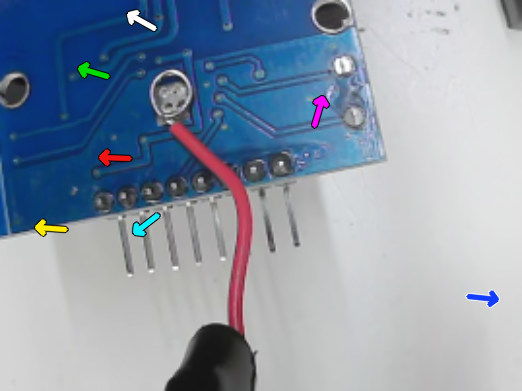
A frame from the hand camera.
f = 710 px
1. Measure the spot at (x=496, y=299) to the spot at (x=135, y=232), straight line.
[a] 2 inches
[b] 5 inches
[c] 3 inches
[b]
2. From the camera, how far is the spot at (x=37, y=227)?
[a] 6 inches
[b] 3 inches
[a]
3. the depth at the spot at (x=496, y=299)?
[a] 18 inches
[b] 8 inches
[b]
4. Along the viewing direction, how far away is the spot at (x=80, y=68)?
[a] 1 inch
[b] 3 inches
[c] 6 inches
[c]
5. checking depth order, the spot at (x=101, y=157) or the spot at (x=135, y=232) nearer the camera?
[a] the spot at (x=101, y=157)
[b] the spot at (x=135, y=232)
[a]
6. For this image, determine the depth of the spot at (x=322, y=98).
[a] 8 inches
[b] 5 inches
[b]
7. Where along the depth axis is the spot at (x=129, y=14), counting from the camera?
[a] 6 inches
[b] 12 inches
[a]
